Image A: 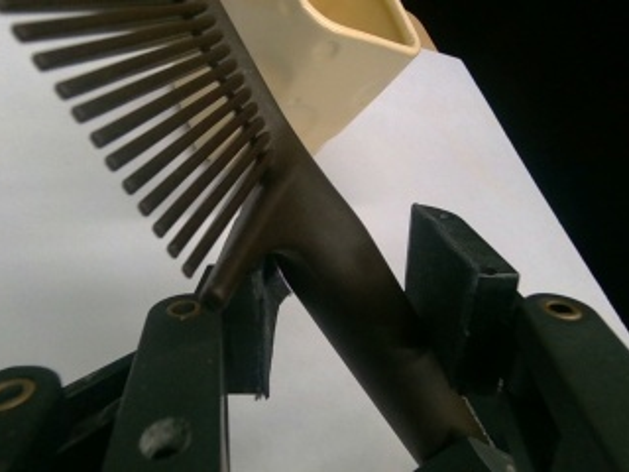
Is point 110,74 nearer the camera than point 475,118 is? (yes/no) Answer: yes
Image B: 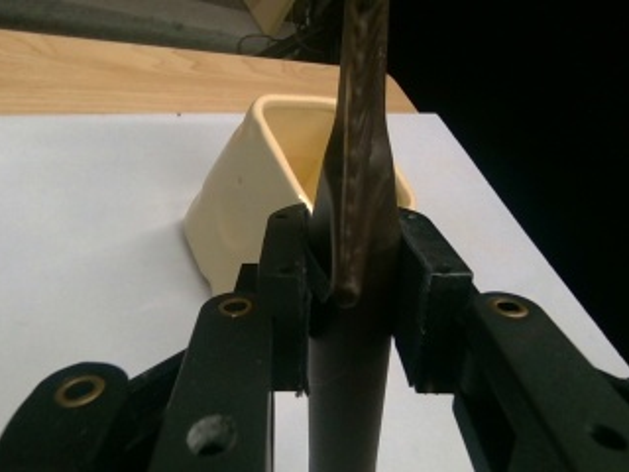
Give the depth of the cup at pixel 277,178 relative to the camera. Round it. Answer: 0.19 meters
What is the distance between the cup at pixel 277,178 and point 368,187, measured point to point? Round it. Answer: 0.11 meters
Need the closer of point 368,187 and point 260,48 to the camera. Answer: point 368,187
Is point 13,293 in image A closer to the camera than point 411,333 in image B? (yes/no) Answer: no
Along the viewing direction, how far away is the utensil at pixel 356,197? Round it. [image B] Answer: 0.08 meters
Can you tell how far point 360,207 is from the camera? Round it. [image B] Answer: 0.08 meters
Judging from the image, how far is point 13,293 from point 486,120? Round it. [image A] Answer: 0.51 meters
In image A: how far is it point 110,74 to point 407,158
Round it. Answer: 0.33 meters
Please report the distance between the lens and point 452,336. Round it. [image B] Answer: 0.08 meters
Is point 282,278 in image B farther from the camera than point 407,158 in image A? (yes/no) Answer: no
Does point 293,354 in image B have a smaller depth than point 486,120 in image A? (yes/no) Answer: yes
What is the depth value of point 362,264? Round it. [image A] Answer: 0.09 meters
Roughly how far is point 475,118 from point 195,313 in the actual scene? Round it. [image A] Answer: 0.50 meters
